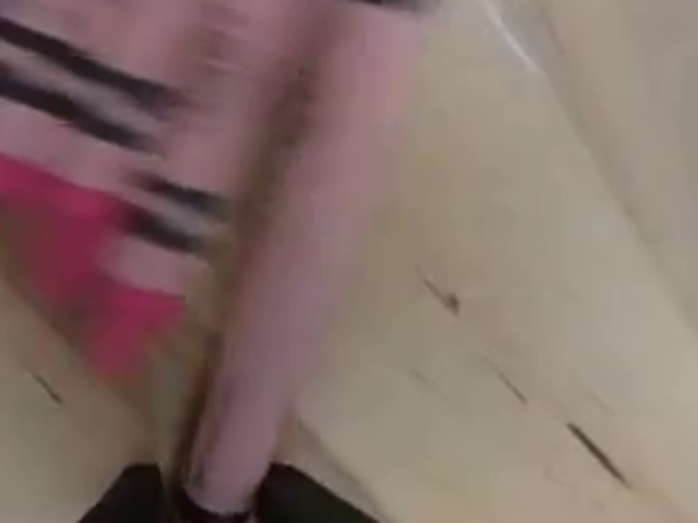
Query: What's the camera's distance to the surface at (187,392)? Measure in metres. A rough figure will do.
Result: It's roughly 0.09 metres from the lens.
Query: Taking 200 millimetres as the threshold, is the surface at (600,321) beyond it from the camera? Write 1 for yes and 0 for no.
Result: 0
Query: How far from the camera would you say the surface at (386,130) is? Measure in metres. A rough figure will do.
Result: The depth is 0.08 metres.
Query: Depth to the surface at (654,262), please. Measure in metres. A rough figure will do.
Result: About 0.10 metres from the camera.
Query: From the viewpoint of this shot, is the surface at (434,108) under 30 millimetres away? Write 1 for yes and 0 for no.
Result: 0
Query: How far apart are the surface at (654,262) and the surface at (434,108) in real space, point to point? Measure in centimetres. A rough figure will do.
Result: The distance is about 3 centimetres.
